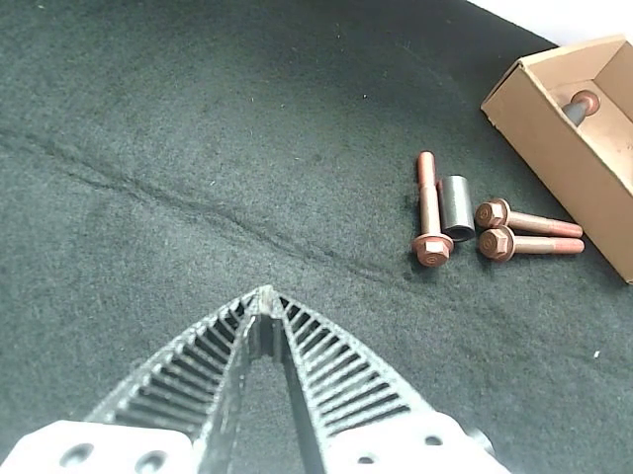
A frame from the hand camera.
How far is the dark sleeve near [455, 208] from where the picture was taken?
A: 7 cm
B: 15 cm
C: 10 cm
D: 24 cm
D
What's farther from the viewpoint: point [547, 455] or point [486, 177]?
A: point [547, 455]
B: point [486, 177]
B
Which lies at a shorter distance from the camera: point [149, 435] or point [219, 381]?
A: point [149, 435]
B: point [219, 381]
A
Can you measure point [149, 435] to the dark sleeve near [455, 208]?
A: 20 cm
B: 12 cm
C: 33 cm
D: 7 cm
A
